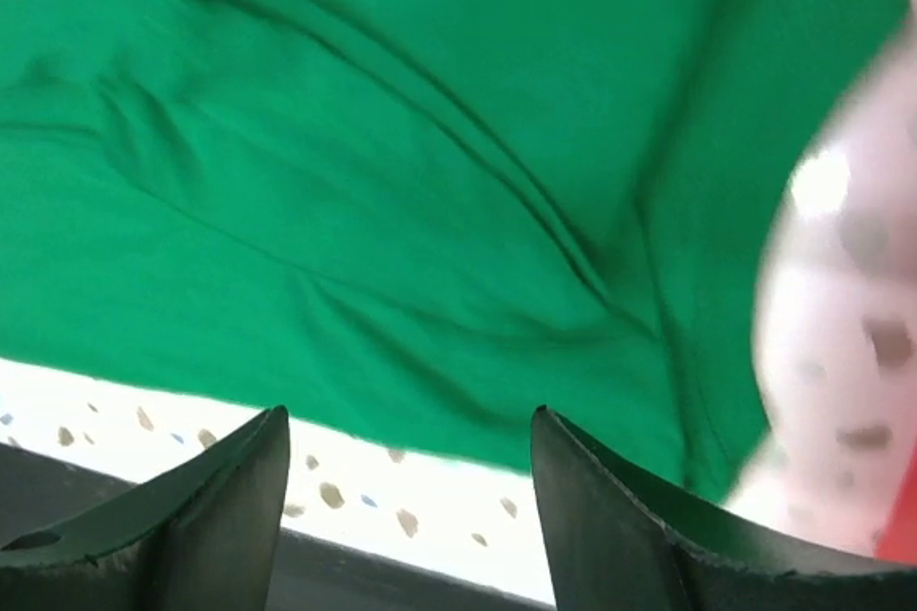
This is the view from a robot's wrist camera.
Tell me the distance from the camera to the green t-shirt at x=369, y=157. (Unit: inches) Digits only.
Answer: 8.4
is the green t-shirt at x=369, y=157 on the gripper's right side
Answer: No
